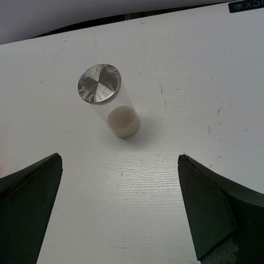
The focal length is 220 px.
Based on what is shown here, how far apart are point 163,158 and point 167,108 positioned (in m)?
0.11

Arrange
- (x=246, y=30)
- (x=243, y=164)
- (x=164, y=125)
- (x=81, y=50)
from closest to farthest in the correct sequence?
(x=243, y=164) < (x=164, y=125) < (x=246, y=30) < (x=81, y=50)

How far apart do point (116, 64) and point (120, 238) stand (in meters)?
0.38

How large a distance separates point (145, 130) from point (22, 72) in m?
0.40

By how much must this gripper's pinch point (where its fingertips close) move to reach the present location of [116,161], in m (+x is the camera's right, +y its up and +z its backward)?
(-0.022, -0.041, -0.280)

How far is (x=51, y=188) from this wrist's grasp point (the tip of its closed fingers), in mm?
48

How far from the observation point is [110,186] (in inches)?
16.25

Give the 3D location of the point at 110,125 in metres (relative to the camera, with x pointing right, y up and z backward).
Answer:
(-0.039, 0.011, -0.394)

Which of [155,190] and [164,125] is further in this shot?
[164,125]

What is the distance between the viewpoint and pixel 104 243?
0.38m

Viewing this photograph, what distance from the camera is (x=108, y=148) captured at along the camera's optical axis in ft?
1.46

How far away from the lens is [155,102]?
1.505 ft

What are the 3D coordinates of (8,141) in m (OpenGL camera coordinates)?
(-0.299, -0.022, -0.515)

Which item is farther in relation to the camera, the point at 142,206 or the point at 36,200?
the point at 142,206

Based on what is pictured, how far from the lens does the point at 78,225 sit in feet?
1.31

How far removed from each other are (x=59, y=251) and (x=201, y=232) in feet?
1.23

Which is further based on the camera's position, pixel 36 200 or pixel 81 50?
pixel 81 50

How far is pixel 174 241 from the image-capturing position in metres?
0.35

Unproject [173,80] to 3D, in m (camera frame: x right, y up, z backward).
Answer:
(0.090, 0.111, -0.470)

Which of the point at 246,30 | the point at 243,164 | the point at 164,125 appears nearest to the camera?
the point at 243,164

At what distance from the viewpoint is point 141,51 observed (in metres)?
0.52

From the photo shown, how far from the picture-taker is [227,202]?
7.6 cm

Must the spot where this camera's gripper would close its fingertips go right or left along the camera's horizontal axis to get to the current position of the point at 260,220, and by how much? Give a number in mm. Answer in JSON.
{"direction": "right", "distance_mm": 43}

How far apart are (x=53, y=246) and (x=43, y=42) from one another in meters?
0.54

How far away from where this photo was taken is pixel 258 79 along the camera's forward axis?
16.70 inches

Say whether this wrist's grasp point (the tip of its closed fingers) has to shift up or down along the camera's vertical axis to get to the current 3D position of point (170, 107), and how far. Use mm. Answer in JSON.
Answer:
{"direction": "up", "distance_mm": 69}

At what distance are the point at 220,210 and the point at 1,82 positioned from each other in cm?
68.0
